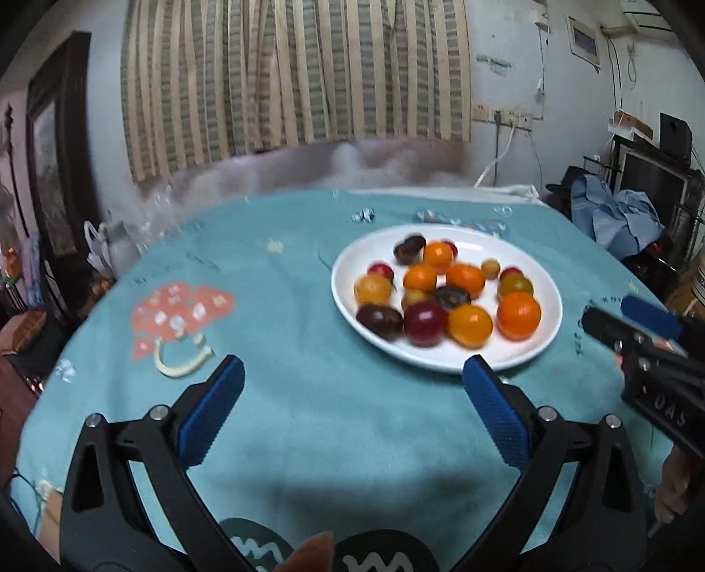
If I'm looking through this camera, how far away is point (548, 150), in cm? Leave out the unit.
96.9

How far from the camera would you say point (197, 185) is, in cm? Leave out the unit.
101.2

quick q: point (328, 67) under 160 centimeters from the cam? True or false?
true

